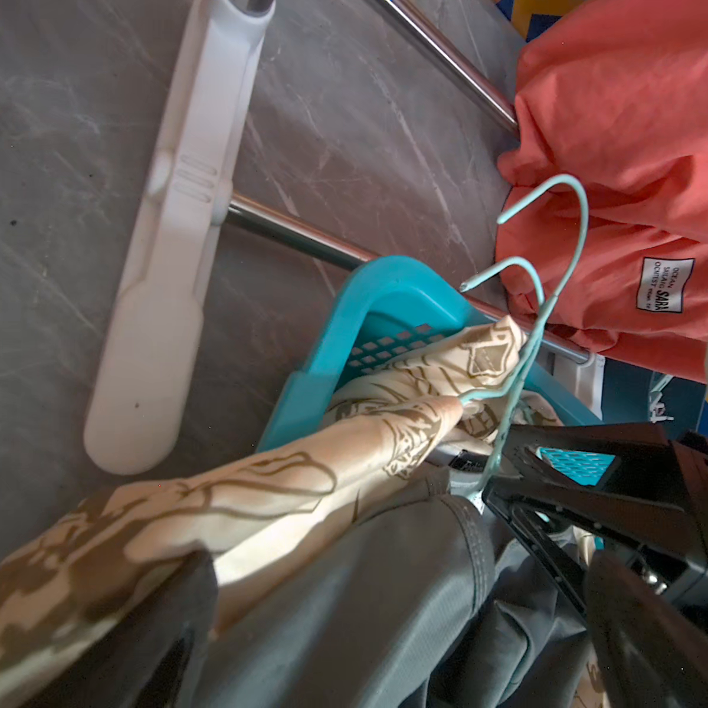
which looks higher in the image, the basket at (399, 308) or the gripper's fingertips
the basket at (399, 308)
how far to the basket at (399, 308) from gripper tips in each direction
left: 3 mm, up: 22 mm, forward: 106 mm
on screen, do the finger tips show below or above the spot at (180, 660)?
above
